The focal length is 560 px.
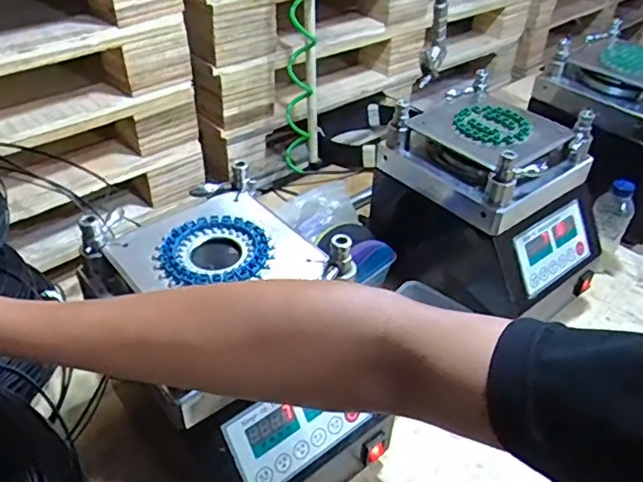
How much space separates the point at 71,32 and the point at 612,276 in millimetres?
975

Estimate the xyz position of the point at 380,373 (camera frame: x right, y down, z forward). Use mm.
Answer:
(32, 71, 302)

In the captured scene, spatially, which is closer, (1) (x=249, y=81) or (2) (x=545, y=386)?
(2) (x=545, y=386)

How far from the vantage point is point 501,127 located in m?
0.78

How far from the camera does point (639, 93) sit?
3.077ft

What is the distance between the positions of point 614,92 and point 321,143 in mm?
559

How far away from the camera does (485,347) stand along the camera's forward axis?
280mm

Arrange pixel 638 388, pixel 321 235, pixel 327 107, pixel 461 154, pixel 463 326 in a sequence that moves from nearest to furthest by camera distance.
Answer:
1. pixel 638 388
2. pixel 463 326
3. pixel 461 154
4. pixel 321 235
5. pixel 327 107

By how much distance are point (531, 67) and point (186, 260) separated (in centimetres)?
150.0

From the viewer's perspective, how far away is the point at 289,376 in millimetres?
315

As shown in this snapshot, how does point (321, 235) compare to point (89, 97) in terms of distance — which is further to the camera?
point (89, 97)

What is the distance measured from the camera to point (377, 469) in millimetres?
671

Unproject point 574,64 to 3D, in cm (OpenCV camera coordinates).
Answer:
(44.8, -31.3, 99.4)

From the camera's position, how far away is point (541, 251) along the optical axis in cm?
77.3

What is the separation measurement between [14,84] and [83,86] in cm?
11.4

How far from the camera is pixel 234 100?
107.0 centimetres

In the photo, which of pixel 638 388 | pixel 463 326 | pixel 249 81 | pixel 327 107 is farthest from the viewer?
pixel 327 107

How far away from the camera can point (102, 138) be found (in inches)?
41.00

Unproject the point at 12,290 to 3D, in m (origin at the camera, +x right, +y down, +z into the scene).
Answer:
(-0.379, 0.061, 0.688)

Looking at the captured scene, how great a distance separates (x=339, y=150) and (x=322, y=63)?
0.33m

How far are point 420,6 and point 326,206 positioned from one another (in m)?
0.57

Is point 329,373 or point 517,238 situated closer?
point 329,373

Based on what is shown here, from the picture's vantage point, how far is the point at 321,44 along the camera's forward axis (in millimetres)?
1248
